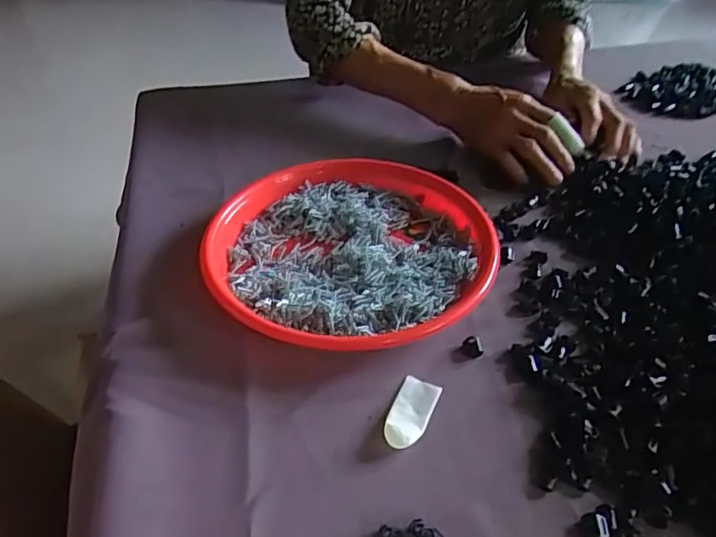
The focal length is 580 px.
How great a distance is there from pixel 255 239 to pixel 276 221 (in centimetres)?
2.9

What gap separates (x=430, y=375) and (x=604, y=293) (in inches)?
6.30

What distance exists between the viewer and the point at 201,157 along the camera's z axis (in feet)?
2.063

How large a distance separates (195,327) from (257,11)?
2334mm

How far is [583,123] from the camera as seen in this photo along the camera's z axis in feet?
1.888

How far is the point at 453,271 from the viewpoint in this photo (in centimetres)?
45.7

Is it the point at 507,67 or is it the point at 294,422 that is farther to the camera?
the point at 507,67

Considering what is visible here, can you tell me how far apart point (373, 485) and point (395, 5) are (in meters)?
0.614

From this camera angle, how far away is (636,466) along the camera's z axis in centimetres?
33.9

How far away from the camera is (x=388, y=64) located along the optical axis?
632mm

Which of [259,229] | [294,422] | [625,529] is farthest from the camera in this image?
[259,229]

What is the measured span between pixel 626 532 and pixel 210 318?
1.017 feet

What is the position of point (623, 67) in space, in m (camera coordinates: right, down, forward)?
(0.352, -0.267, 0.763)

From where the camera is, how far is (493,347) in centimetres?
42.1

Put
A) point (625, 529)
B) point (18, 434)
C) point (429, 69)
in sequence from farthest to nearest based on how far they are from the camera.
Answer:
point (18, 434) > point (429, 69) > point (625, 529)

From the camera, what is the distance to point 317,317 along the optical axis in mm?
431

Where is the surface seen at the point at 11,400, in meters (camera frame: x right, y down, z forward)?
(-0.407, 0.156, 0.676)

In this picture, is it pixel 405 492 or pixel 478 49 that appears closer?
pixel 405 492

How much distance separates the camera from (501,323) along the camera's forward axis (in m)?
0.441

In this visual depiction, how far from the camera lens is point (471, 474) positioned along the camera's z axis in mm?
348

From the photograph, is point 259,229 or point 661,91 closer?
point 259,229

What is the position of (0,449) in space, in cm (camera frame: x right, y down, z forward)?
(-42.3, 21.5, 68.1)

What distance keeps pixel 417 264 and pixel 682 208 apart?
22.8cm
